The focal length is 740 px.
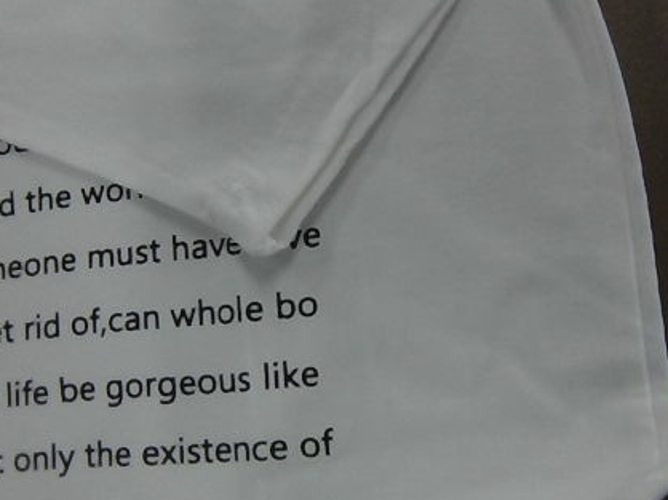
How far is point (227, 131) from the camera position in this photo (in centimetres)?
25.0

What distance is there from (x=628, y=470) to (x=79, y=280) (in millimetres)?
187

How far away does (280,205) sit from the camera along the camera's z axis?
24.1cm

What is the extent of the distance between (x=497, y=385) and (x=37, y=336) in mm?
156

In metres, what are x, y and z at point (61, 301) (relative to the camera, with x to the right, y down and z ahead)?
(-0.092, 0.018, 0.260)

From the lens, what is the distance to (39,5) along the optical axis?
274mm

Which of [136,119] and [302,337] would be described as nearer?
[302,337]

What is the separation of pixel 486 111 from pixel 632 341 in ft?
0.274

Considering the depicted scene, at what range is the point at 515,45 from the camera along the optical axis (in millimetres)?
231

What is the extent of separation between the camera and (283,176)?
0.243 m

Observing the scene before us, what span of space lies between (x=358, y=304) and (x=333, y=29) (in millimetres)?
90

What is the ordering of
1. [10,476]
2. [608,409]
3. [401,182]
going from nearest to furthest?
[608,409] < [401,182] < [10,476]

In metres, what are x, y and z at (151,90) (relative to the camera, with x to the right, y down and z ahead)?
(-0.061, -0.054, 0.259)

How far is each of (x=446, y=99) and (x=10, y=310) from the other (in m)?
0.165

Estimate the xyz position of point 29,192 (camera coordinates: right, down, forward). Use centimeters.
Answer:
(-10.5, -2.0, 26.9)

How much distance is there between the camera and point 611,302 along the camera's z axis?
213 millimetres

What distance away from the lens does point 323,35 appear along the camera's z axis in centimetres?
24.6

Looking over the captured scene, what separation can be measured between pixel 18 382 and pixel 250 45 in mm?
138

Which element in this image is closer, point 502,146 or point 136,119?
point 502,146

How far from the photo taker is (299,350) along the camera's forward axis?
23.8 centimetres

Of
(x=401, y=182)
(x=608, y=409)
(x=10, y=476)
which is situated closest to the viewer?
(x=608, y=409)

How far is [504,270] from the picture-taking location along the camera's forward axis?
8.79 inches

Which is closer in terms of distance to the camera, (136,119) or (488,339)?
(488,339)
